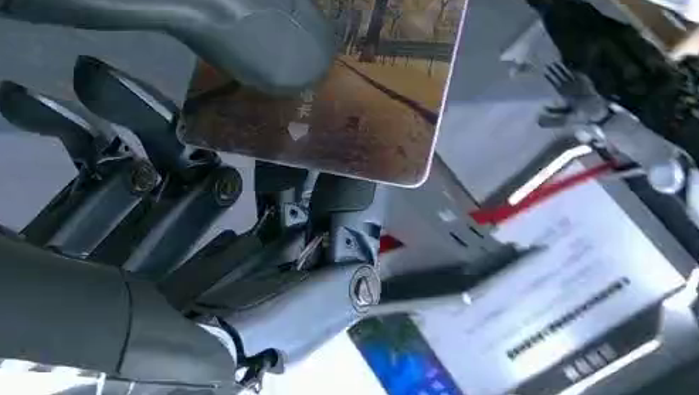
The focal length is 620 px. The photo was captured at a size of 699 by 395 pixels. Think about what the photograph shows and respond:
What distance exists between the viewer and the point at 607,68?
1.877 m

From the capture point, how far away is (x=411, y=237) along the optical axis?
1.419 metres

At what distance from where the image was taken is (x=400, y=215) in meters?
1.425

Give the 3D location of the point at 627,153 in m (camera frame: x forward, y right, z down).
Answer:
(1.813, 0.809, -0.131)

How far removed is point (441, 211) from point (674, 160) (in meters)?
0.745

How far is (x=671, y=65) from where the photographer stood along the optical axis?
1833mm

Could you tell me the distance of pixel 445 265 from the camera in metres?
1.385

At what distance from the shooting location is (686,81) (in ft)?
5.969

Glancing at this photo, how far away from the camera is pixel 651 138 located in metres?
1.755

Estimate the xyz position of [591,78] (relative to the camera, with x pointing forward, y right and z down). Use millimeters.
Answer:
(1931, 760, -376)

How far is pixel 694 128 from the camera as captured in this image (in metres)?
1.791

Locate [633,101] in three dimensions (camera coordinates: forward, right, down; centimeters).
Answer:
(185.5, 85.0, -29.2)

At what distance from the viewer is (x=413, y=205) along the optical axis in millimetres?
1417
